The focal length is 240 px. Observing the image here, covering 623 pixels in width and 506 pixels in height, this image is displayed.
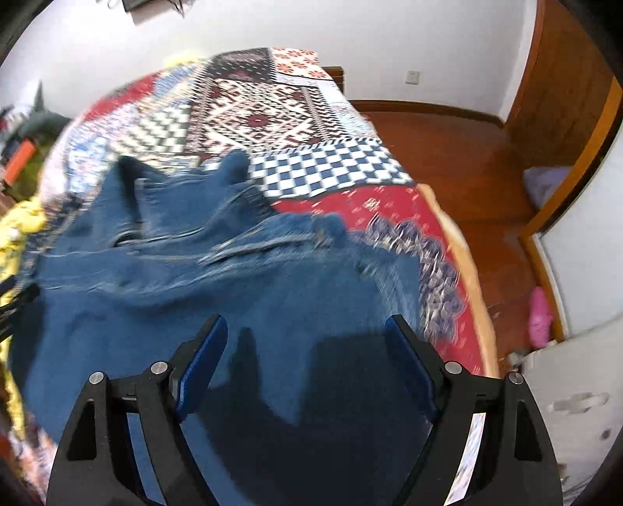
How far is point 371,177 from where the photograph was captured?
0.775 ft

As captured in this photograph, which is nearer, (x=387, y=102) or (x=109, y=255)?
(x=109, y=255)

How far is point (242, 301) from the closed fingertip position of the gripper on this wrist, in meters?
0.04

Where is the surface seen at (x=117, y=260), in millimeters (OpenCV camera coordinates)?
(-149, 2, 148)

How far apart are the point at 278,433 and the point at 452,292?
166 millimetres

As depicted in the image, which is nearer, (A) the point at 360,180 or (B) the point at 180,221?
(B) the point at 180,221

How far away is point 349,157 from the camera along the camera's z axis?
26.3 cm

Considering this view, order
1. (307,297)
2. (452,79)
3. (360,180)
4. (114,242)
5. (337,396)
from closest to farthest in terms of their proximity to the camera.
(337,396)
(307,297)
(114,242)
(360,180)
(452,79)

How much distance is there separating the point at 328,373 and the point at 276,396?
0.104 ft

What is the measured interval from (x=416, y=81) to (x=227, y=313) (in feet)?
5.20

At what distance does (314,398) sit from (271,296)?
0.211 ft

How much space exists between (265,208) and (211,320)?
0.388ft

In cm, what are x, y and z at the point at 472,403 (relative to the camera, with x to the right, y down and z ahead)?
(5.1, 4.4, 4.9)

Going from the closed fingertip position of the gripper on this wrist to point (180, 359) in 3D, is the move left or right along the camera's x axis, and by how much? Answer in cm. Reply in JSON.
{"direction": "left", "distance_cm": 4.7}

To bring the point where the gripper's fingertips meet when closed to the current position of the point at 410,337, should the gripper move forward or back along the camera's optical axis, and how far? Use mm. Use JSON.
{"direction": "back", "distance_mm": 40}

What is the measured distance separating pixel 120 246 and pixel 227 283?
120 millimetres

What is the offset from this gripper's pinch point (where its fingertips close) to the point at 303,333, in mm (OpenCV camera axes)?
(-2, 6, 1)

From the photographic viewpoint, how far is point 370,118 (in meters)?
1.19

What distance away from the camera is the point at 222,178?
0.636 feet

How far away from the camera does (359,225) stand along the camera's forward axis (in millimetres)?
199

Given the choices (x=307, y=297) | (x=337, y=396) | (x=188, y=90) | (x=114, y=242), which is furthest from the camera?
(x=188, y=90)

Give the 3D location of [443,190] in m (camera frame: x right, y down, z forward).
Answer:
(0.622, -0.303, 0.914)

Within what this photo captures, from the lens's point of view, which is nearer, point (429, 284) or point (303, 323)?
point (303, 323)

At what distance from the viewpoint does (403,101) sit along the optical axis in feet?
3.83

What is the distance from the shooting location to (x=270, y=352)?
0.13m

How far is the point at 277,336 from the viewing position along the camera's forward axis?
130 mm

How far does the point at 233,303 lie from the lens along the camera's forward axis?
13.7 centimetres
